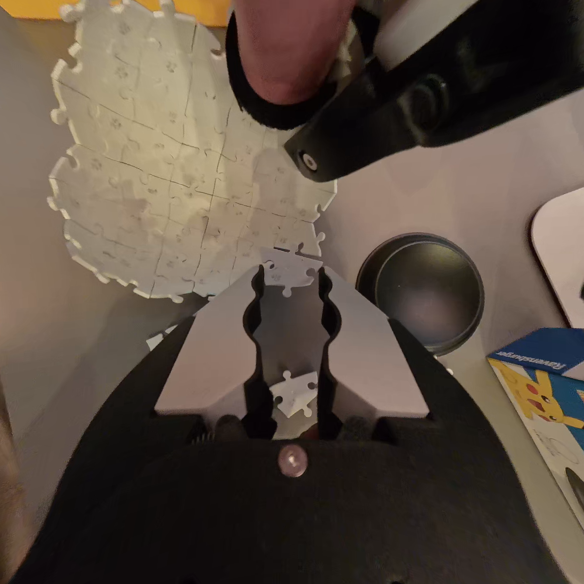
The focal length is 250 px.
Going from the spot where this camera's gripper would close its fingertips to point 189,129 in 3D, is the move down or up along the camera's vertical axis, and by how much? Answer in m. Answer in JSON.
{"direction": "up", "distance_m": 0.080}

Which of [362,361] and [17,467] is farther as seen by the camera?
[17,467]

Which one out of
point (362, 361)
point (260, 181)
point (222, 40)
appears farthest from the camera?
point (222, 40)

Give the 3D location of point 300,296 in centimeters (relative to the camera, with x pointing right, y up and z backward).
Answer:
(0.6, -0.3, -18.2)

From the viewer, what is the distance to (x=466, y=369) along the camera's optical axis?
0.575 feet

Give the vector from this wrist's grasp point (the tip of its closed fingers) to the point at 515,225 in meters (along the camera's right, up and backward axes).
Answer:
(0.166, 0.035, -0.030)

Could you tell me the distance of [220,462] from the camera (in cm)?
4.9

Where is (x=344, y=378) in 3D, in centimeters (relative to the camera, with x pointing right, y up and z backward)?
(1.5, -2.5, -7.1)

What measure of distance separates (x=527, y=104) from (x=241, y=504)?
8.2 centimetres

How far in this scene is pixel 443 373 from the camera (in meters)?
0.073

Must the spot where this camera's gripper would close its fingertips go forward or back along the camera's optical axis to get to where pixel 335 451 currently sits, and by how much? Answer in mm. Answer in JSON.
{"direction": "back", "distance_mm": 102}

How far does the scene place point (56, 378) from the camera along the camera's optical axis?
0.590 feet

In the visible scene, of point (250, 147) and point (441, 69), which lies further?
point (250, 147)

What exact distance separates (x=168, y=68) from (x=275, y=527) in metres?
0.178

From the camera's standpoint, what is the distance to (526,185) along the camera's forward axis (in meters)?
0.185

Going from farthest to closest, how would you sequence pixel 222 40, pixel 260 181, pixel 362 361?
pixel 222 40 > pixel 260 181 > pixel 362 361

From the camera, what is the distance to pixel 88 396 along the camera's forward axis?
0.178 m

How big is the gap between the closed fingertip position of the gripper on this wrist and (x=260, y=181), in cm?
6.6

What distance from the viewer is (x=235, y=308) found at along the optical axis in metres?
0.097

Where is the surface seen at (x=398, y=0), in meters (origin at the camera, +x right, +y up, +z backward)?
(0.020, 0.055, -0.046)

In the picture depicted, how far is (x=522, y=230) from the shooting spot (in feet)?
0.598

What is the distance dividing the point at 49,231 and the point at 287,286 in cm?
19.2

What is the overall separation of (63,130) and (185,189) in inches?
5.24

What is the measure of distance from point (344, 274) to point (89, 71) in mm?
169

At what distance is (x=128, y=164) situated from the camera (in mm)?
134

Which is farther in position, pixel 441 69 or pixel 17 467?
pixel 17 467

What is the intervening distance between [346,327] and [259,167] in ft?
0.419
